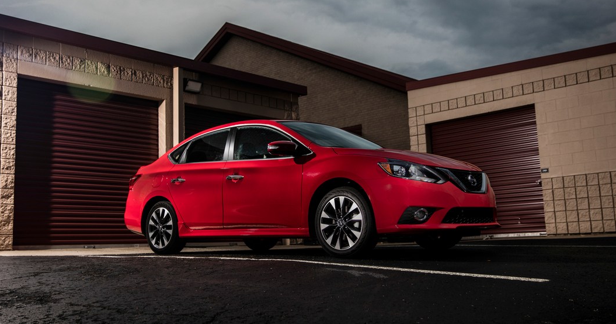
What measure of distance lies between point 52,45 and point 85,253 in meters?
4.42

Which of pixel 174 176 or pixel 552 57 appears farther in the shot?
pixel 552 57

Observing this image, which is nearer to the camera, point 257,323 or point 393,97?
point 257,323

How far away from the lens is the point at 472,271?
5.40 m

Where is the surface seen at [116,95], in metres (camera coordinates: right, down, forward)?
(-4.11, -1.42, 13.16)

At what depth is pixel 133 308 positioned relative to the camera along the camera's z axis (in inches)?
156

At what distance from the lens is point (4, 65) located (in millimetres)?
11088

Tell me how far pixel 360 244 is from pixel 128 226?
3978 millimetres

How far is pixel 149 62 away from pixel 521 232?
1009 centimetres

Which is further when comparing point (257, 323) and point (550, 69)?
point (550, 69)

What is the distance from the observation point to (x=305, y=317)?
3626 mm

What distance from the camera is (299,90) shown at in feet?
55.8

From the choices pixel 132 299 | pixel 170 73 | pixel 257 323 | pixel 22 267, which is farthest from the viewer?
pixel 170 73

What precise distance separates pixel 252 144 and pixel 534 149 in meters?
10.3

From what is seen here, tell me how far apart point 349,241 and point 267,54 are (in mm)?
19467

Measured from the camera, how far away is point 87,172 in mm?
12440

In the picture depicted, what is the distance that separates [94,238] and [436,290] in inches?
380

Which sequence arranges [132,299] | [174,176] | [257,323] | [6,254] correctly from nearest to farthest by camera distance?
[257,323]
[132,299]
[174,176]
[6,254]

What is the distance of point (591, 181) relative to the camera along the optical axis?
1462 centimetres

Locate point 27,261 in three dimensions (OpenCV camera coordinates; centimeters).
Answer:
(-310, 110, 679)

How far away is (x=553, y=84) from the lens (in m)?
15.3

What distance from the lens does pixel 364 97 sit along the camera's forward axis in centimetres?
2207

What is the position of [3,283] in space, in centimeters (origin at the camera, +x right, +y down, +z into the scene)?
(-252, 101, 508)
